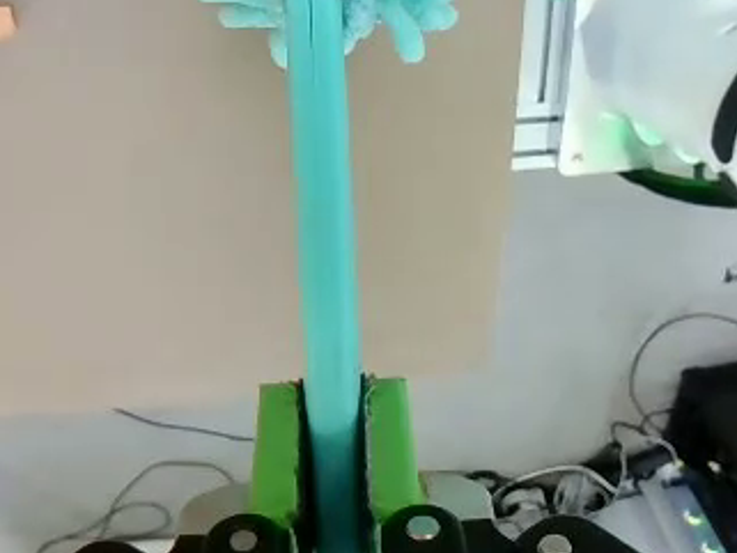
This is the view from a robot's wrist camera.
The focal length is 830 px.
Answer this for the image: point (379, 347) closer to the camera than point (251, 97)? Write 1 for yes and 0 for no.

0

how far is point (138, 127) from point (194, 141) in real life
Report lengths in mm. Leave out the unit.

32

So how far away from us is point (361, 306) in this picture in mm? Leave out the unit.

550

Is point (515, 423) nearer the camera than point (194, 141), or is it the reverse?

point (194, 141)

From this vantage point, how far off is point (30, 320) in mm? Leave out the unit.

507

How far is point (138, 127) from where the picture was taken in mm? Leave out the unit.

448

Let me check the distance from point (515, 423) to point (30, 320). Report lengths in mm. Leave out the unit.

1569

